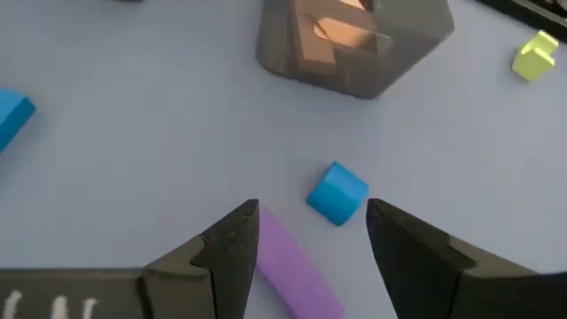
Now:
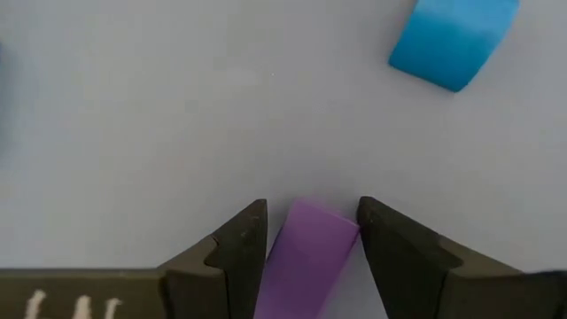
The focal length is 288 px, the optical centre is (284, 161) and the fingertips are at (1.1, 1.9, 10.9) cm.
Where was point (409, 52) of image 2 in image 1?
[318, 199]
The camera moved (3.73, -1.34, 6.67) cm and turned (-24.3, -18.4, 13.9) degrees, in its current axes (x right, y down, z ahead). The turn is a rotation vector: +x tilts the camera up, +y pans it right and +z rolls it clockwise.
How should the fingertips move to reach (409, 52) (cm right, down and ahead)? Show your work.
In image 1: (318, 199)
Lens distortion: too large to triangulate
Depth by eye ~ 10.1 cm
Right of the camera = (x - centre x) * depth / focal length = (409 - 284) * 10.1 / 288 = 4.4 cm
Down from the camera = (y - centre y) * depth / focal length = (52 - 161) * 10.1 / 288 = -3.8 cm
From the fingertips = (right, down, depth) - fingertips = (4.4, -3.8, 10.1) - (1.1, 1.9, 10.9) = (3.3, -5.7, -0.8) cm
Between the fingers? no
